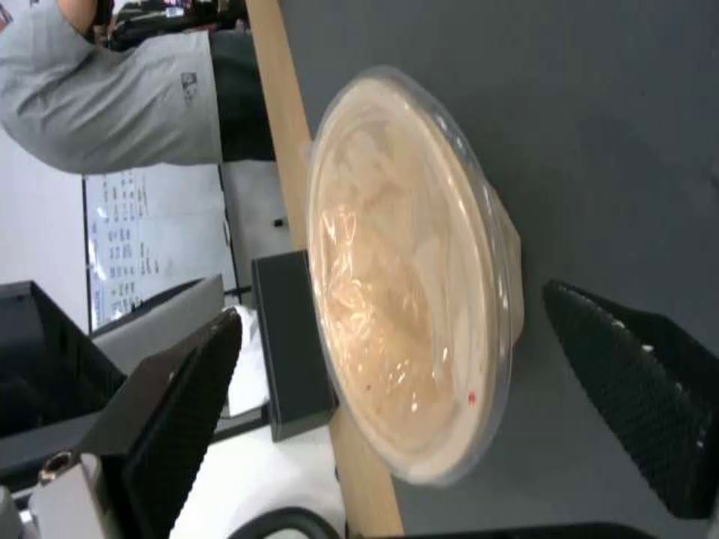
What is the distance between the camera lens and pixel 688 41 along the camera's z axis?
109 mm

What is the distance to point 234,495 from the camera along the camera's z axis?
1.783 ft

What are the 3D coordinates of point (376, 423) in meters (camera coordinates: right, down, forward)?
(0.010, 0.067, 0.220)

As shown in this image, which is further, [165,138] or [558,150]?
[165,138]

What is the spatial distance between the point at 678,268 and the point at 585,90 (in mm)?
59

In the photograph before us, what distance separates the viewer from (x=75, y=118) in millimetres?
1101

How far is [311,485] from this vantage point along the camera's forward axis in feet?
1.90

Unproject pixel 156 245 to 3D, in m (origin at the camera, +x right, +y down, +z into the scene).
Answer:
(-1.613, -0.175, 2.861)

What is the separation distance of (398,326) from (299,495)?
439 millimetres

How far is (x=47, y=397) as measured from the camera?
66.1cm

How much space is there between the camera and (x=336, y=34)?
37.1 cm

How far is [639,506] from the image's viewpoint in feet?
0.47

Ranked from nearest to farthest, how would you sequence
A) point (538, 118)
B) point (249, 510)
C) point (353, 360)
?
point (538, 118)
point (353, 360)
point (249, 510)

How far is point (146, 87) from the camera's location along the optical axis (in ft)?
3.84

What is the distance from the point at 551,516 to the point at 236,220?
3.40 meters

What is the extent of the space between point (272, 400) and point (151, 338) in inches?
46.99

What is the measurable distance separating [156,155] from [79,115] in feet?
0.76

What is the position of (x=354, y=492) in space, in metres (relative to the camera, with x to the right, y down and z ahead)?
(-0.007, 0.241, 0.534)

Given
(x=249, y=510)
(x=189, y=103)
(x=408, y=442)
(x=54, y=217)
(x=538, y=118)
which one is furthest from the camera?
(x=54, y=217)

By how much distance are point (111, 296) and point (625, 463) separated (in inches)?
123.71

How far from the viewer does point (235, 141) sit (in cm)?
136.0

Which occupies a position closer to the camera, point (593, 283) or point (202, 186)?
point (593, 283)

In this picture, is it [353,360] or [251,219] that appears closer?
[353,360]
